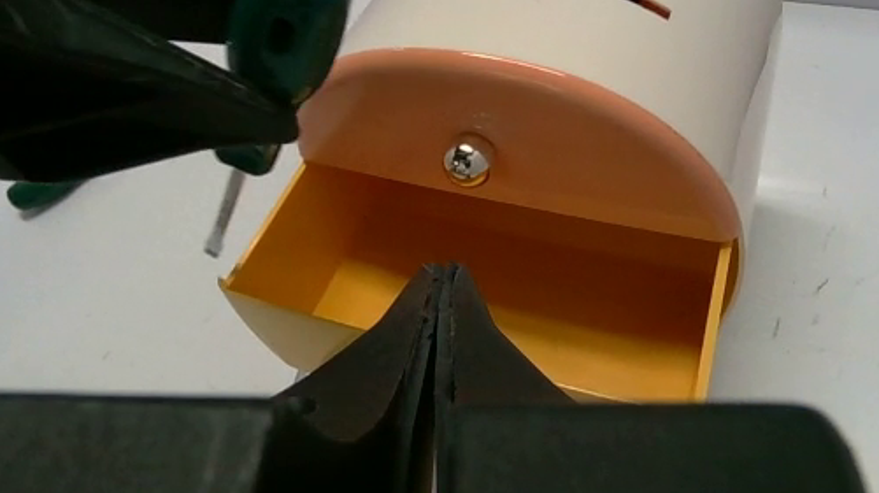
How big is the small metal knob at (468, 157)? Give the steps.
True span ~ 2.1 cm
Endpoints: (468, 135), (468, 186)
Span in pixels = 186 - 135 = 51 px
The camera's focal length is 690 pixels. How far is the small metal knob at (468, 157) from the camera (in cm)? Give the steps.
Depth = focal length * true span / span in pixels = 690 * 2.1 / 51 = 28.4 cm
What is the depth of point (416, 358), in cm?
9.2
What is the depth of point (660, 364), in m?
0.33
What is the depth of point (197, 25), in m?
0.22
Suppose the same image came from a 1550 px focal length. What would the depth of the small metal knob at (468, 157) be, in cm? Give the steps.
Depth = focal length * true span / span in pixels = 1550 * 2.1 / 51 = 63.8 cm
